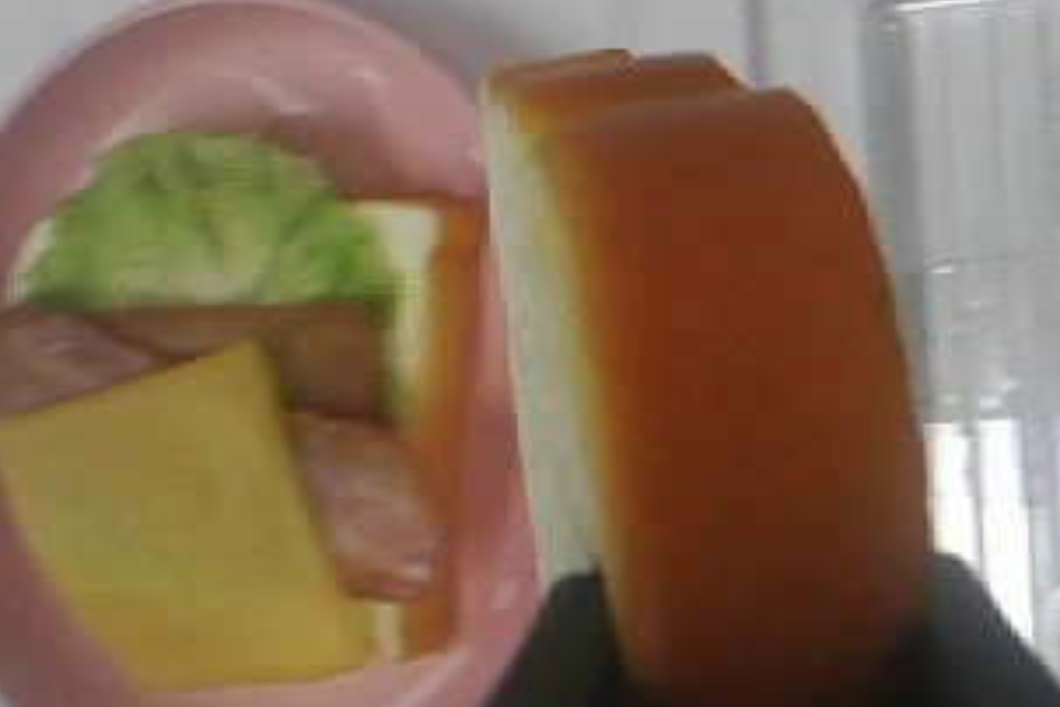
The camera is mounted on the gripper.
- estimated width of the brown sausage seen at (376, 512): 1 in.
